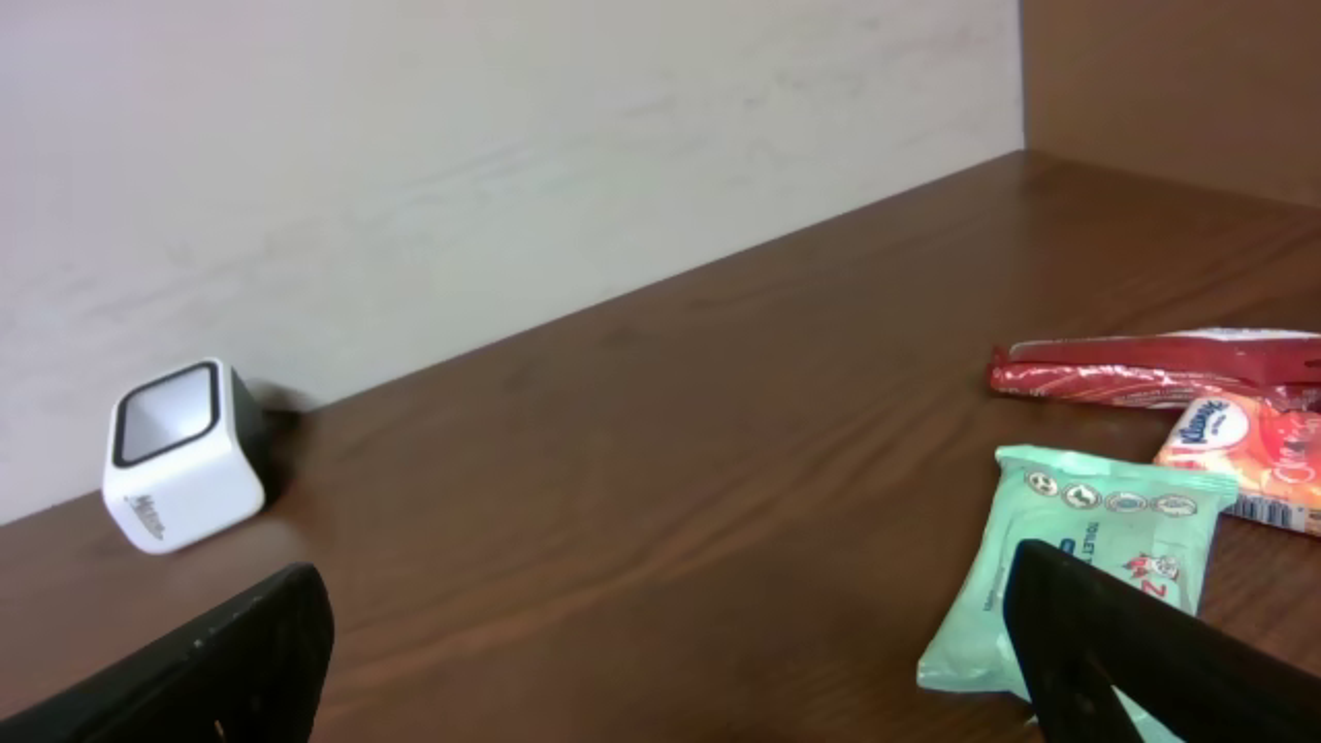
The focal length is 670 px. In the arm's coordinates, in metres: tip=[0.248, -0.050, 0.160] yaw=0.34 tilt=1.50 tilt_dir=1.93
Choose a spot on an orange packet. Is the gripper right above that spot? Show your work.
Orange packet: pixel (1241, 440)
Going straight down, the gripper lands: below the image
Gap right in the image ≈ 0.201 m
Gap up in the image ≈ 0.153 m
Image right, in the arm's axes = (cos(yaw), sin(yaw)) = (cos(0.34), sin(0.34)) = (0.943, 0.333)
Image up, in the arm's axes = (-sin(yaw), cos(yaw)) = (-0.333, 0.943)
Move = gap right × image right + gap up × image up = 0.201 × (0.943, 0.333) + 0.153 × (-0.333, 0.943) = (0.139, 0.211) m
Goal = tip + move = (0.248, -0.050) + (0.139, 0.211) = (0.387, 0.161) m
Length of the move = √(0.139² + 0.211²) = 0.253 m
Lined up (within 0.02 m)? 0.253 ≥ 0.02, so no
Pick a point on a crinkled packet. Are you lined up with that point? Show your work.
Crinkled packet: pixel (1125, 514)
Going straight down, the gripper lands: below the image
Gap right in the image ≈ 0.137 m
Gap up in the image ≈ 0.117 m
Image right, in the arm's axes = (cos(yaw), sin(yaw)) = (cos(0.34), sin(0.34)) = (0.943, 0.333)
Image up, in the arm's axes = (-sin(yaw), cos(yaw)) = (-0.333, 0.943)
Move = gap right × image right + gap up × image up = 0.137 × (0.943, 0.333) + 0.117 × (-0.333, 0.943) = (0.090, 0.156) m
Goal = tip + move = (0.248, -0.050) + (0.090, 0.156) = (0.338, 0.106) m
Length of the move = √(0.090² + 0.156²) = 0.180 m
Lined up (within 0.02 m)? 0.180 ≥ 0.02, so no
